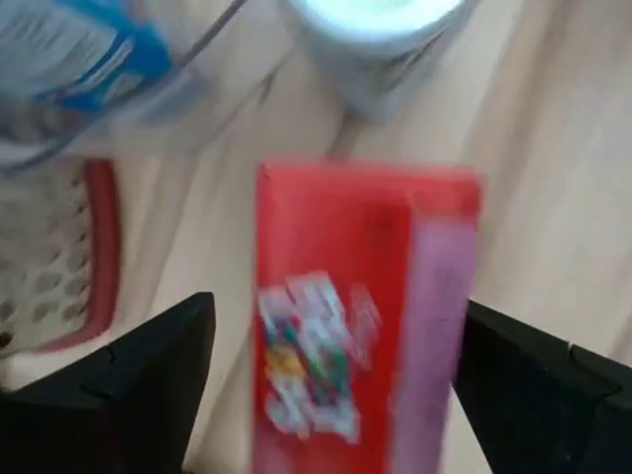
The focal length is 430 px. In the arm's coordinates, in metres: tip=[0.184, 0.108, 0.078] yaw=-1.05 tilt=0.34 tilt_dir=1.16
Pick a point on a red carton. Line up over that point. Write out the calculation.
Red carton: at (366, 310)
Where the gripper would land: (328, 315)
Offset right in the picture ≈ 0.011 m
Offset up in the picture ≈ 0.010 m
Picture right, in the arm's axes = (cos(yaw), sin(yaw)) = (cos(-1.05), sin(-1.05)) = (0.498, -0.867)
Picture up, in the arm's axes = (-sin(yaw), cos(yaw)) = (0.867, 0.498)
Move = offset right × picture right + offset up × picture up = 0.011 × (0.498, -0.867) + 0.010 × (0.867, 0.498) = (0.014, -0.005) m
New position = tip + move = (0.184, 0.108) + (0.014, -0.005) = (0.198, 0.103) m
Length of the move = √(0.014² + (-0.005)²) = 0.015 m
Already lined up (within 0.02 m)? 0.015 < 0.02, so yes
